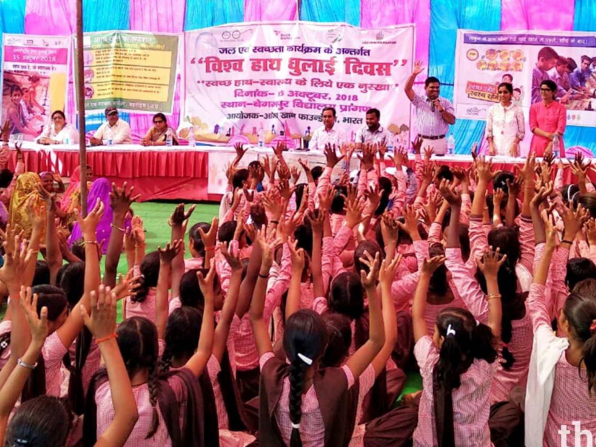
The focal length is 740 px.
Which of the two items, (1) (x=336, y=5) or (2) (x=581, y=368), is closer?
(2) (x=581, y=368)

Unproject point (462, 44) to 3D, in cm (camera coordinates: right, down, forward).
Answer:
(200, -218, 902)

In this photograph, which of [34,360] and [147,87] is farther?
[147,87]

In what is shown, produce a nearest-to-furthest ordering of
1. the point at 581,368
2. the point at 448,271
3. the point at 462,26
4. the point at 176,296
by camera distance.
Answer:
the point at 581,368, the point at 176,296, the point at 448,271, the point at 462,26

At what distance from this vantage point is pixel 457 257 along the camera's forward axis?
2734 mm

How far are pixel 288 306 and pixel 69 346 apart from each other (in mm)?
742

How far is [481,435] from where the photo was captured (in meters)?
2.09

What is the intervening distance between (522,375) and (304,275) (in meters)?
1.00

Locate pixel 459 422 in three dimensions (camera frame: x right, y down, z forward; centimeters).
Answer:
(45, 55, 207)

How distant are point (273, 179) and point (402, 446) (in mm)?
2655

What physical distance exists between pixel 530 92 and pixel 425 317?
21.6 feet

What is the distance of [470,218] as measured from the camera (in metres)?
3.32

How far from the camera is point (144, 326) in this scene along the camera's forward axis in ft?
6.35

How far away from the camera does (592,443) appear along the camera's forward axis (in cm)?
220

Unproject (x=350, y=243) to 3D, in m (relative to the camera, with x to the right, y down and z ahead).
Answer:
(0.28, 0.11, 3.88)

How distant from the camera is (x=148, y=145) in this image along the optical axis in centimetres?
832

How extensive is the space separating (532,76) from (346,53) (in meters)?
2.25

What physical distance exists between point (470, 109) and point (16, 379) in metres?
8.08

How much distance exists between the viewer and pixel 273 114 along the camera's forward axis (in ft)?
30.9

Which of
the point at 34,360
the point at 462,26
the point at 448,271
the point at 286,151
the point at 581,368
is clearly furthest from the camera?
the point at 462,26

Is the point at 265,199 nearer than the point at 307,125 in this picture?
Yes

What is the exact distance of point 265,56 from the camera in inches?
368

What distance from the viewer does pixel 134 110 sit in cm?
1021
